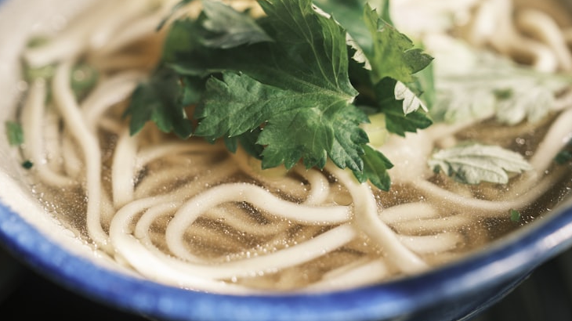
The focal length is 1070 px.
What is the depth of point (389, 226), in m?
0.220
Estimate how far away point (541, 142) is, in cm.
23.9
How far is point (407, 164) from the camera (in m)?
0.231
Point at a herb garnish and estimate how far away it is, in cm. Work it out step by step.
Location: (290, 76)
Opposite edges: (139, 85), (421, 69)
Span in the image = sqrt((421 - 139)^2 + (85 - 69)^2) = 282 px
Real span: about 5.8 cm
Depth = focal length * real span / span in the image = 1070 * 5.8 / 282 = 22.0 cm
